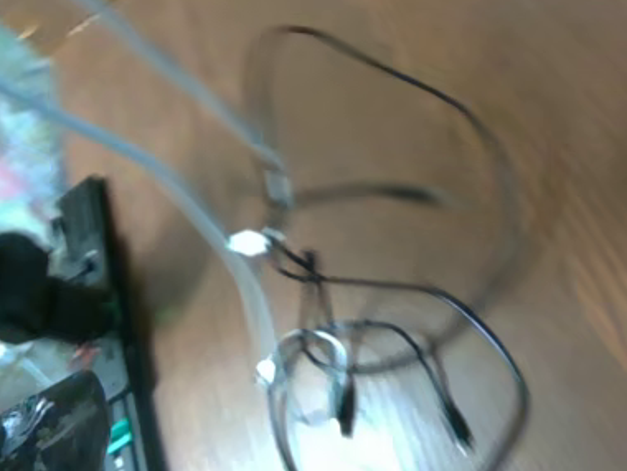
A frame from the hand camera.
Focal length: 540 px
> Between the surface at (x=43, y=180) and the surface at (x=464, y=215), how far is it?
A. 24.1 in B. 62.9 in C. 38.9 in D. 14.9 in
C
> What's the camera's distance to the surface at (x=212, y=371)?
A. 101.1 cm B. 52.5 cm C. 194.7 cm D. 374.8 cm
B
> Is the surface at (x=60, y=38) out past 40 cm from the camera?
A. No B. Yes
B
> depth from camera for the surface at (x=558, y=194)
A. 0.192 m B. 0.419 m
B
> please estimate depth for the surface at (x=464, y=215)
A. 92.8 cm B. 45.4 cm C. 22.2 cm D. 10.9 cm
B
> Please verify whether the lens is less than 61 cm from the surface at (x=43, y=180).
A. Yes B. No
B
